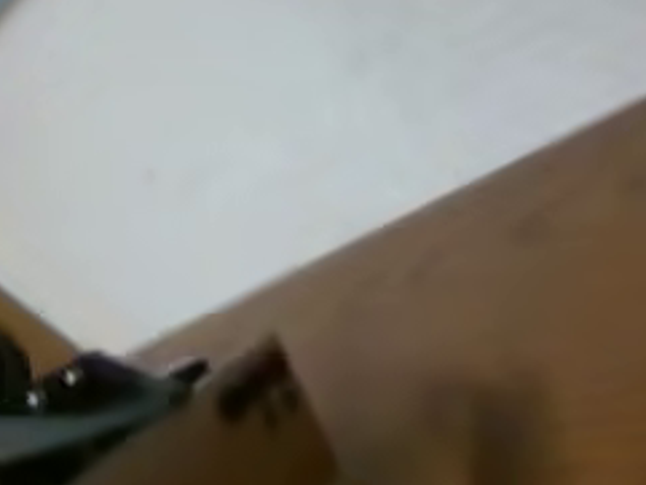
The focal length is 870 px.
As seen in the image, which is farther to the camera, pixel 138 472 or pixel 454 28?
pixel 454 28

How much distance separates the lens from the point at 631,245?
0.509 m

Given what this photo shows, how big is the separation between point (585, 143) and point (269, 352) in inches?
13.56

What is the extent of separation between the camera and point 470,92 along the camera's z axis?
2.277ft

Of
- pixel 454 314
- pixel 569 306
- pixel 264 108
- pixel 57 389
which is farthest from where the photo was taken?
pixel 264 108

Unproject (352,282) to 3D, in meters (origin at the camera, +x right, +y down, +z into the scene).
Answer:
(0.029, 0.035, 0.763)

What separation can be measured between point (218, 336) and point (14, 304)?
323mm

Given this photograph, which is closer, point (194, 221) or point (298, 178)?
point (298, 178)

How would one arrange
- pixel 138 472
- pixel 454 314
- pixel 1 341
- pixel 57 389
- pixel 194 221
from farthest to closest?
pixel 194 221, pixel 454 314, pixel 1 341, pixel 57 389, pixel 138 472

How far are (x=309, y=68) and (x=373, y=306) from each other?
20.5 centimetres

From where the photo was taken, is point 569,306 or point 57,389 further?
point 569,306

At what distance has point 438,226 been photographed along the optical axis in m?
0.720

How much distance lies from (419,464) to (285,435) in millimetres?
148

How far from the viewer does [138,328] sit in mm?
1075

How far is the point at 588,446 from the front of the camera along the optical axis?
420 mm

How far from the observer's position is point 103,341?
1106mm

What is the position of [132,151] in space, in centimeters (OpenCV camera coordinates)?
(-17.8, -8.7, 88.1)

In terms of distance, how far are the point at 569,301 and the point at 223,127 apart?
0.408 metres

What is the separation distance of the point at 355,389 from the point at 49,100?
44.2cm

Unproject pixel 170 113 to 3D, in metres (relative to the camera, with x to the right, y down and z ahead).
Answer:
(-0.134, -0.117, 0.830)

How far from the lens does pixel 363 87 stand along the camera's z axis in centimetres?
73.2

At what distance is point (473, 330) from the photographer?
57.1cm

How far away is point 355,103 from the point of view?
74.5 centimetres
